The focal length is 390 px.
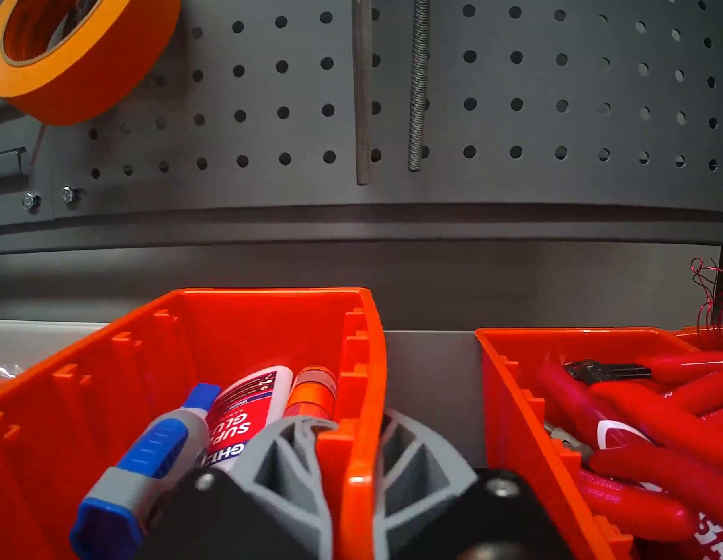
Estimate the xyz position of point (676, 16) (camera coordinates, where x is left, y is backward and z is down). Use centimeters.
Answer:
(-18.6, -18.6, -15.8)

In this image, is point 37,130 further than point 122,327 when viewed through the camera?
Yes

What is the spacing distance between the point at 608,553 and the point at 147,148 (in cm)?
27.5

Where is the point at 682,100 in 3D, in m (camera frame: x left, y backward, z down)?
(-0.187, -0.196, -0.106)

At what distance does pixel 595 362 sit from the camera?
6.78 inches

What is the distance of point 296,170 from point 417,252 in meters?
0.131

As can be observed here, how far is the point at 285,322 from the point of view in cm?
19.1

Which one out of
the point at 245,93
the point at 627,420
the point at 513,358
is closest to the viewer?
the point at 627,420

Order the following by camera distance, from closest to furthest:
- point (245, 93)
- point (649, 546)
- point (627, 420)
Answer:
point (649, 546)
point (627, 420)
point (245, 93)

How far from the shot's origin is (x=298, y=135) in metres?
0.216

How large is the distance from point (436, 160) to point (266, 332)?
129mm

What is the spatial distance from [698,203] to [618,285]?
11.0 centimetres

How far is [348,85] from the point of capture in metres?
0.210

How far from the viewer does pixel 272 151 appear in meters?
0.219

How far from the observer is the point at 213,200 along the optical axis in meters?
0.226

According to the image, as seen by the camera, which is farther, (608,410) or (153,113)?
(153,113)

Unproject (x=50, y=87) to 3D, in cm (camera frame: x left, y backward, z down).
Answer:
(14.7, -15.8, -9.3)

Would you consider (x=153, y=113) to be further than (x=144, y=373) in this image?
Yes

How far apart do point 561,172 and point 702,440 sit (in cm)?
15.6

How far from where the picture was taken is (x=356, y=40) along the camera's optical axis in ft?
0.604

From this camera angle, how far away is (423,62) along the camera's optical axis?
180 millimetres

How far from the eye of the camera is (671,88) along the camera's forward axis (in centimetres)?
19.5

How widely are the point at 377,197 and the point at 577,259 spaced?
0.609ft
